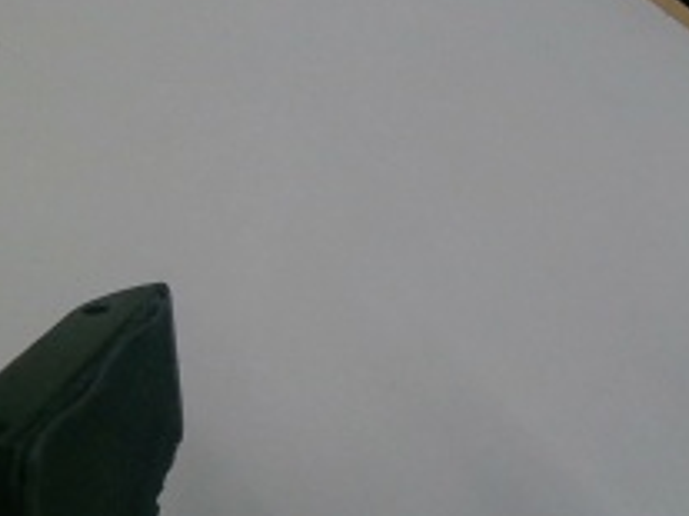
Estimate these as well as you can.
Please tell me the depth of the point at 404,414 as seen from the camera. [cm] 17.5 cm
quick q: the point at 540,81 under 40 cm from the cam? Yes
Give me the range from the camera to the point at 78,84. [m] 0.222 m
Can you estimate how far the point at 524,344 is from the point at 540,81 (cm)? 15.4 cm
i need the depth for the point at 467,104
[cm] 28.0 cm
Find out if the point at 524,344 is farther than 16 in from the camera No
